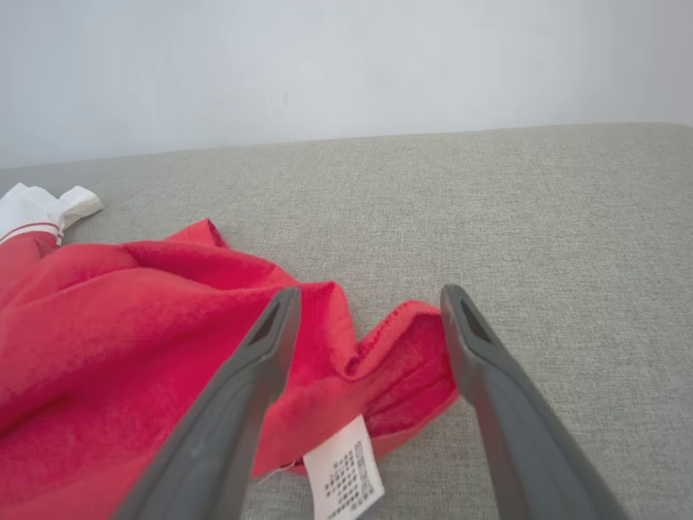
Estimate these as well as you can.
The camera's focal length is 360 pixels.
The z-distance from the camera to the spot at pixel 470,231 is 0.212 metres.
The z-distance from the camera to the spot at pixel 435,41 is 0.413 metres.
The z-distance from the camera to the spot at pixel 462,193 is 0.243 metres.
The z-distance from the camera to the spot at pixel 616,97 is 0.402 metres.
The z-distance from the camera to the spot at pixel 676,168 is 0.236 metres.
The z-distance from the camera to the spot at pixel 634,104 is 0.400 metres.
